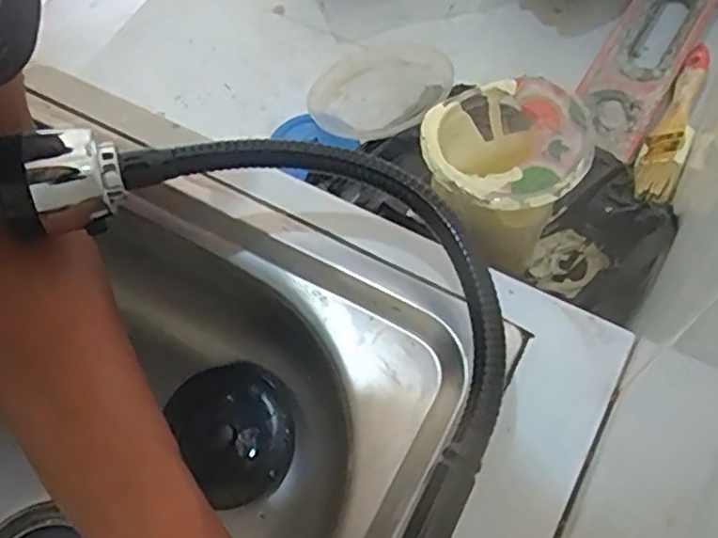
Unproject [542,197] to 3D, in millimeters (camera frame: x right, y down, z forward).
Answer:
(99, -39, 373)

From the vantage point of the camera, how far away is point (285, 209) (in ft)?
1.295

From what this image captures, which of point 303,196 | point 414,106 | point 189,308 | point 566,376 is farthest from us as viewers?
point 414,106

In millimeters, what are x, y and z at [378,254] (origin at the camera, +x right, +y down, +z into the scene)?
(11, -8, 378)

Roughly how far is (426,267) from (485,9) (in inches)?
14.07

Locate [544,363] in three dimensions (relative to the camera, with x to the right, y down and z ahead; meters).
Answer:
(0.095, 0.048, 0.354)

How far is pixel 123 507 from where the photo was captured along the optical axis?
11.16 inches

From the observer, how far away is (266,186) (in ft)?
1.313

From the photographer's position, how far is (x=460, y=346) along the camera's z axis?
0.355 meters

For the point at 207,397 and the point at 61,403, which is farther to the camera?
the point at 207,397

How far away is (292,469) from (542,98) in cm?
27.9

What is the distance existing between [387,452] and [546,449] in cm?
7.6

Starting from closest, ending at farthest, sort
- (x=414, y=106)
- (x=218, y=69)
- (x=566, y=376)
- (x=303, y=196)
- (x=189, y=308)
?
(x=566, y=376)
(x=303, y=196)
(x=189, y=308)
(x=414, y=106)
(x=218, y=69)

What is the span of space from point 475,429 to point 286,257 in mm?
149

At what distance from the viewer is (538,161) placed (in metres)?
0.388

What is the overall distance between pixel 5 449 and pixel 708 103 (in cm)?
59.7

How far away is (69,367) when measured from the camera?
313 mm

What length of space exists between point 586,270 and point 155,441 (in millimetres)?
349

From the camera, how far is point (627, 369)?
347mm

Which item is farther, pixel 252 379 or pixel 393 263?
pixel 252 379

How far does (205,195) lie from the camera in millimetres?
397

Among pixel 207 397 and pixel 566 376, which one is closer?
pixel 566 376

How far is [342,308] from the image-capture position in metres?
0.375
